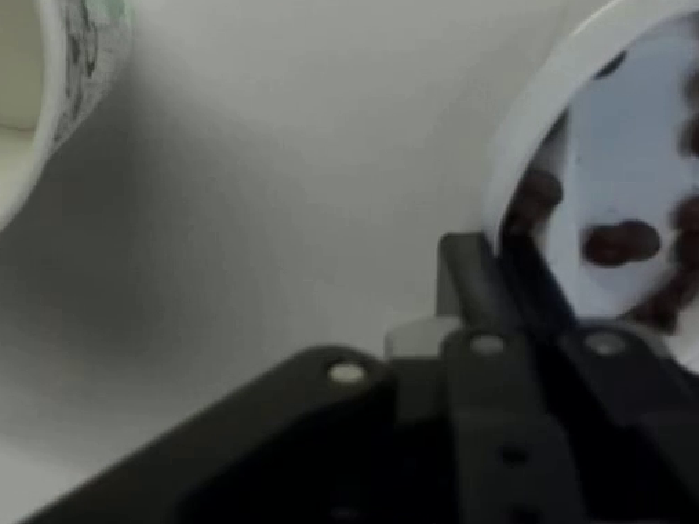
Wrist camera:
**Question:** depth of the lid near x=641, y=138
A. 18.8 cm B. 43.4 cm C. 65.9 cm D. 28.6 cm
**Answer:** A

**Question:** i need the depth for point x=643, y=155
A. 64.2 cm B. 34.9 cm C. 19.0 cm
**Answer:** C

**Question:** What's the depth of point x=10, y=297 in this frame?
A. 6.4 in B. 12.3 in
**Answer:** B

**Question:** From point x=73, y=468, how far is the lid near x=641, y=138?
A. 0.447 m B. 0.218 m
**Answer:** B

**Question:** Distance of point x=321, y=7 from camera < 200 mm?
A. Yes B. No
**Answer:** B

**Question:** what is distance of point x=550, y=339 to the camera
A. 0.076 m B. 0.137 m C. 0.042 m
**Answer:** B

